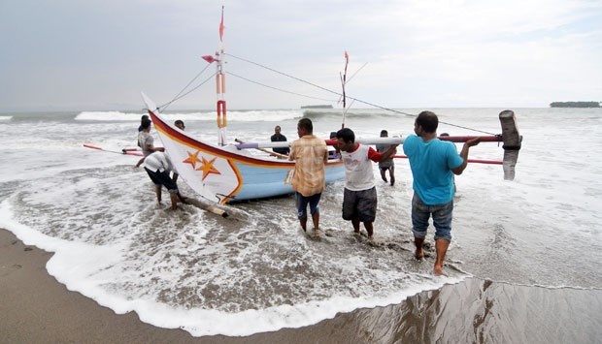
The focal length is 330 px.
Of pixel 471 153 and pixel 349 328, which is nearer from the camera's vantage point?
pixel 349 328

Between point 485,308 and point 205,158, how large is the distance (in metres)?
4.35

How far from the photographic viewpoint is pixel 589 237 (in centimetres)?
492

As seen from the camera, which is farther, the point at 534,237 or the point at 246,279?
the point at 534,237

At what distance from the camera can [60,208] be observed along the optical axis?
20.4ft

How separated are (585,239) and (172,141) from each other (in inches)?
252

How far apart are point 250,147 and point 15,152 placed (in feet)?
43.1

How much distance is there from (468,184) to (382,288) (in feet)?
19.9

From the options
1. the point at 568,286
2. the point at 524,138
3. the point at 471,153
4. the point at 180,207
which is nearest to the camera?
the point at 568,286

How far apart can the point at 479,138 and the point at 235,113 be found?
147ft

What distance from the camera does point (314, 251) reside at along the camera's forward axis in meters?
4.35

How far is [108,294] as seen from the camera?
3.34 m

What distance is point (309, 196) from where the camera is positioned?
14.6 ft

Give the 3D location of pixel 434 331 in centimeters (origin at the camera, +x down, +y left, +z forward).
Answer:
(133, -111, 278)

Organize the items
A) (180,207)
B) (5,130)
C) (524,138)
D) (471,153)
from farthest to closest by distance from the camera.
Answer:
(5,130) → (524,138) → (471,153) → (180,207)

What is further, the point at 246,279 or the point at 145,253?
the point at 145,253

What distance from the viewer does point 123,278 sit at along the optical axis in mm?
3656

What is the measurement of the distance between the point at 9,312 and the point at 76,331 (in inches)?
30.8

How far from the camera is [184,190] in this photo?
25.7 ft

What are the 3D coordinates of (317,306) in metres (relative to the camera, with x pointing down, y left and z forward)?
(1.26, -0.16, 3.12)

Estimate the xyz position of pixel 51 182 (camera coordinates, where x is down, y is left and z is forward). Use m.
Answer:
(0.26, 6.18, 8.30)

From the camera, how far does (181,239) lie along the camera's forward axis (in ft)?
15.6

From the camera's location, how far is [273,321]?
2.92m
